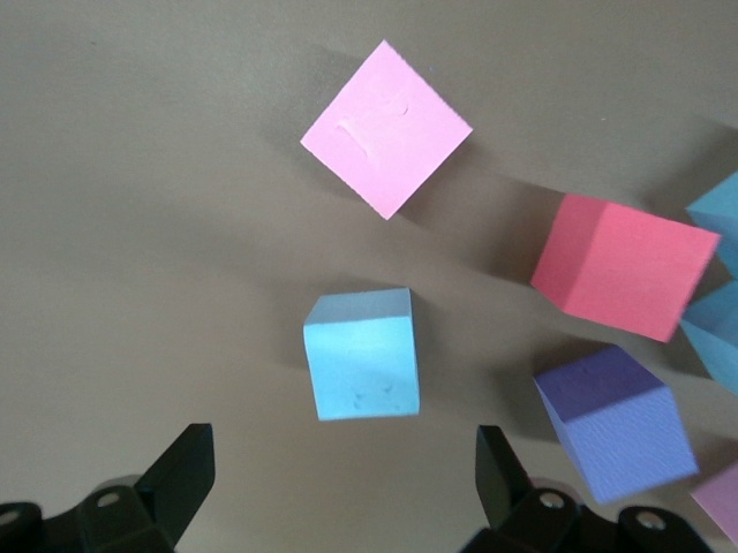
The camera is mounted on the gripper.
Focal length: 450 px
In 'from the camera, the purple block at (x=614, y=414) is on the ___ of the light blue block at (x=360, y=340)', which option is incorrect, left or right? left
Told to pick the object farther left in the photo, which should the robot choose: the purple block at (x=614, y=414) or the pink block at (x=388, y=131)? the pink block
